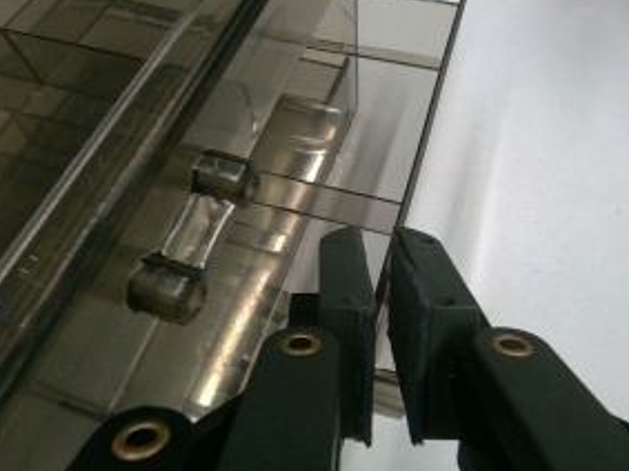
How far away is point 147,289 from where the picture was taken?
0.274ft

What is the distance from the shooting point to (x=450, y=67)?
0.23 m

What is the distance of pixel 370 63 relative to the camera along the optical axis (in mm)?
238

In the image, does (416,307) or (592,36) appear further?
(592,36)

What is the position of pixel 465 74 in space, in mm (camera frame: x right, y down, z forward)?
(73, -78, 231)

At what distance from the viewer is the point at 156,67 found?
0.09 m

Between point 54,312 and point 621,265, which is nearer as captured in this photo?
point 54,312

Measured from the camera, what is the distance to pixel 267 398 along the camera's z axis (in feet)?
0.20

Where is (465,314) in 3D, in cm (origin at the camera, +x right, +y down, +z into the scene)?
(2.4, 1.3, 7.6)

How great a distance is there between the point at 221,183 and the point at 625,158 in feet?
0.62

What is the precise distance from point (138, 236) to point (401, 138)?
15.4 cm

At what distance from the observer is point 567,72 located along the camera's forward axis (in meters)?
0.23

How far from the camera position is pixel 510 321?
6.73 inches

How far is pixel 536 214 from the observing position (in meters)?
0.19

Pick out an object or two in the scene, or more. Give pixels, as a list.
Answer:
- box (30, 138)
- clear bar handle (187, 238)

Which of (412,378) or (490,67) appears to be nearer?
(412,378)

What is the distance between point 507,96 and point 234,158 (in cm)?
17.3

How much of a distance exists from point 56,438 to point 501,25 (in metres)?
0.26
